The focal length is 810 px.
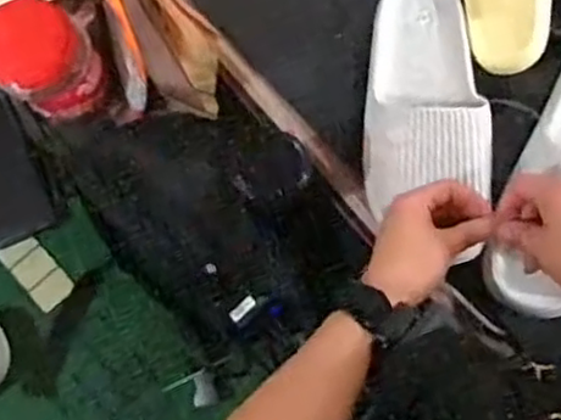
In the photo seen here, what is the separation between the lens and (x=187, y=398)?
2.720 ft

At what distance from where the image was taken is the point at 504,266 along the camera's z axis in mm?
688

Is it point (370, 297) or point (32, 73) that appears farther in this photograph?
point (32, 73)

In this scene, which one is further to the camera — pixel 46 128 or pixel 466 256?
pixel 46 128

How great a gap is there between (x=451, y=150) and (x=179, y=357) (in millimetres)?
348

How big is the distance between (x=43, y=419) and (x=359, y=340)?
421 mm

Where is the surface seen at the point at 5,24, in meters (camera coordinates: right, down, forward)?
(-0.253, -0.174, 0.779)

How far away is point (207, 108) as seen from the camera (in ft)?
2.67

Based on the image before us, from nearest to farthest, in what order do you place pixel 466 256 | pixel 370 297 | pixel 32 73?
pixel 370 297 < pixel 466 256 < pixel 32 73

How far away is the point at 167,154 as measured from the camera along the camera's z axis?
83.1cm

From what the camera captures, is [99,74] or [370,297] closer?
[370,297]

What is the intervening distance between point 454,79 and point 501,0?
89 millimetres

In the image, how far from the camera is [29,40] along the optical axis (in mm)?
792

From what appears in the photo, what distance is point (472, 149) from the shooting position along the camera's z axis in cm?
68.2

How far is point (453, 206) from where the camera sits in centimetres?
63.4

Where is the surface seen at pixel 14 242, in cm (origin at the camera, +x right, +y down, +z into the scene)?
(-26.7, 3.1, 87.1)

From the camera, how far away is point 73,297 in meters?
0.86

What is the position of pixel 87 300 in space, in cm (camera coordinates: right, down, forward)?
(-19.2, 8.9, 86.2)

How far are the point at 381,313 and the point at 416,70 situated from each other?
0.26 m

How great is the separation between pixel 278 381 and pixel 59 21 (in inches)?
17.81

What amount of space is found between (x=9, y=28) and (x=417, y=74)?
38.3 centimetres

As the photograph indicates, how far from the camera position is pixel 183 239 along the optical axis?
833mm

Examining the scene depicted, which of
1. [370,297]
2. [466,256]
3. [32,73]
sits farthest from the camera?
[32,73]
